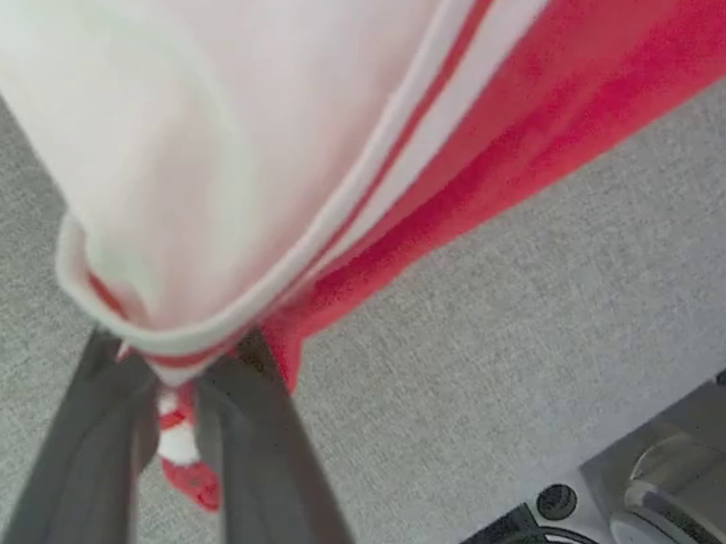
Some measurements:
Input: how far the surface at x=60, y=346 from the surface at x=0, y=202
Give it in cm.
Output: about 3.7 cm
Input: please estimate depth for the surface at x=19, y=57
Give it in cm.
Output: about 11.1 cm
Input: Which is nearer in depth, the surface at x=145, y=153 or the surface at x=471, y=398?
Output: the surface at x=145, y=153
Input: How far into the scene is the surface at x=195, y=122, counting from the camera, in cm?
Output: about 11.3 cm
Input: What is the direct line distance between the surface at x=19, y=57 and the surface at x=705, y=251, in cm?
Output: about 18.7 cm
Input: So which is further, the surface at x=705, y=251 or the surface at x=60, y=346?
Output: the surface at x=705, y=251
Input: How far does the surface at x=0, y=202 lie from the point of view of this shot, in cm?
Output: about 12.7 cm
